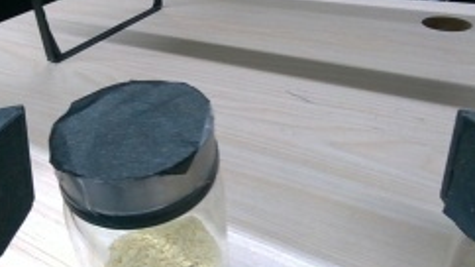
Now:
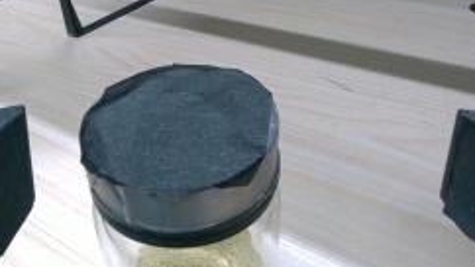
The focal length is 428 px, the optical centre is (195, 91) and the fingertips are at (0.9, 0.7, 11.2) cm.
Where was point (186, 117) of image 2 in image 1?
[137, 122]
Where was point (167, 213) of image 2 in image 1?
[119, 198]
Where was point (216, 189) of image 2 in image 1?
[158, 177]
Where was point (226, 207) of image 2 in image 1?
[169, 192]
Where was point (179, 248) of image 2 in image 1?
[132, 229]
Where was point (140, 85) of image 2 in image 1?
[100, 99]
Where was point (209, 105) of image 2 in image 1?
[156, 111]
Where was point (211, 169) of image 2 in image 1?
[154, 161]
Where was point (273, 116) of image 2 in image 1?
[209, 119]
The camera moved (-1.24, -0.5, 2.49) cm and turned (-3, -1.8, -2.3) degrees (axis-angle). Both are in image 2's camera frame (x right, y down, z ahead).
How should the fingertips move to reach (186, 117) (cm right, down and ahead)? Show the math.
Same point in image 1: (137, 122)
Lens distortion: small
Corrected for the turn = (137, 122) rotated by (3, 1.8, 2.3) degrees = (150, 97)
Parallax in x = 150 - 186 = -36 px
Pixels from centre = 150 - 195 = -45 px
Depth = (focal length * move right - pixels from centre * move ahead) / parallax = (428 * (-1.24) - (-45) * 2.49) / (-36) = (-530.72 - (-112.05)) / (-36) = -418.67 / (-36) = 11.6 cm
Right of the camera = (x - centre x) * depth / focal length = (186 - 195) * 11.6 / 428 = -0.2 cm
Down from the camera = (y - centre y) * depth / focal length = (117 - 91) * 11.6 / 428 = 0.7 cm
Offset = (right, down, depth) - fingertips = (-0.2, 0.7, 11.6) - (0.9, 0.7, 11.2) = (-1.1, 0.0, 0.4) cm
Between the fingers? yes
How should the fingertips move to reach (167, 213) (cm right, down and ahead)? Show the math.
Same point in image 1: (119, 198)
Lens distortion: small
Corrected for the turn = (119, 198) rotated by (3, 1.8, 2.3) degrees = (130, 171)
Parallax in y = 171 - 213 = -42 px
Pixels from centre = 171 - 91 = 80 px
Depth = (focal length * move down - pixels from centre * move ahead) / parallax = (428 * (-0.5) - 80 * 2.49) / (-42) = (-214 - 199.2) / (-42) = -413.2 / (-42) = 9.8 cm
Right of the camera = (x - centre x) * depth / focal length = (167 - 195) * 9.8 / 428 = -0.6 cm
Down from the camera = (y - centre y) * depth / focal length = (213 - 91) * 9.8 / 428 = 2.8 cm
Offset = (right, down, depth) - fingertips = (-0.6, 2.8, 9.8) - (0.9, 0.7, 11.2) = (-1.5, 2.1, -1.4) cm
Between the fingers? maybe
